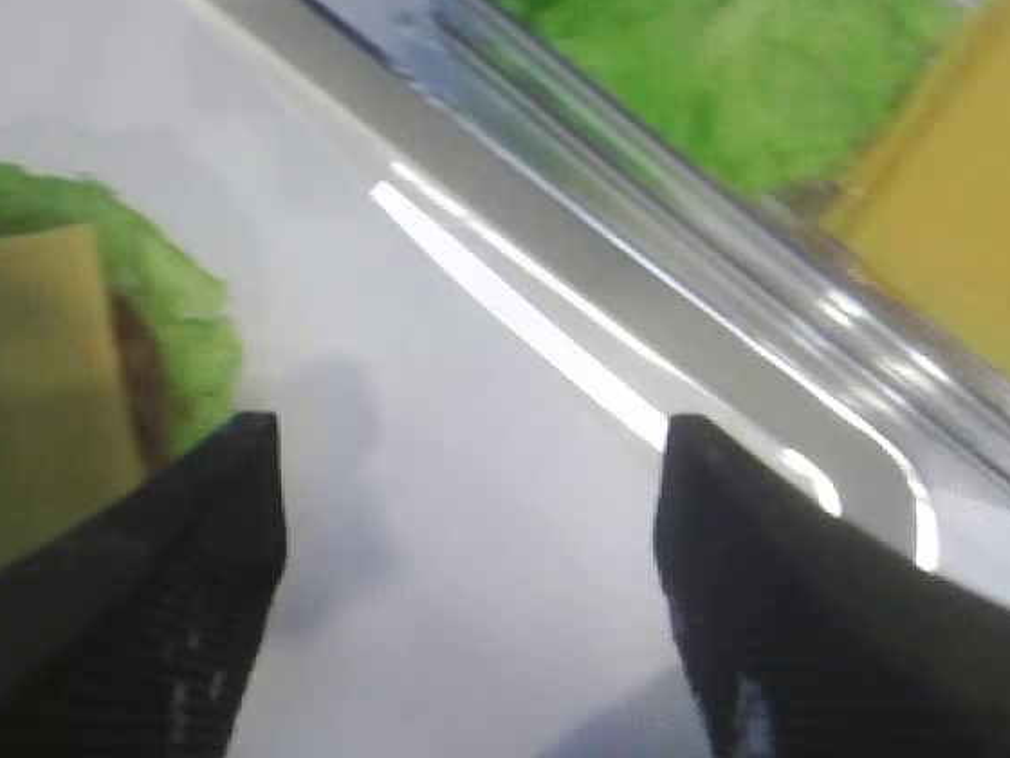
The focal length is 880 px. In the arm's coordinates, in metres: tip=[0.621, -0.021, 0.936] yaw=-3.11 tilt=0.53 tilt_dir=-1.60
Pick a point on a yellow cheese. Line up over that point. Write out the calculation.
Yellow cheese: at (13, 428)
Spot straight below the gripper: (459, 456)
Error right in the image ≈ -0.088 m
Error up in the image ≈ 0.007 m
Image right, in the arm's axes = (cos(yaw), sin(yaw)) = (cos(-3.11), sin(-3.11)) = (-1.000, -0.032)
Image up, in the arm's axes = (-sin(yaw), cos(yaw)) = (0.032, -1.000)
Move = error right × image right + error up × image up = -0.088 × (-1.000, -0.032) + 0.007 × (0.032, -1.000) = (0.088, -0.004) m
Target = tip + move = (0.621, -0.021) + (0.088, -0.004) = (0.709, -0.025) m
Distance to move = √(0.088² + (-0.004)²) = 0.088 m
Lined up to begin with (within 0.02 m)? 0.088 ≥ 0.02, so no
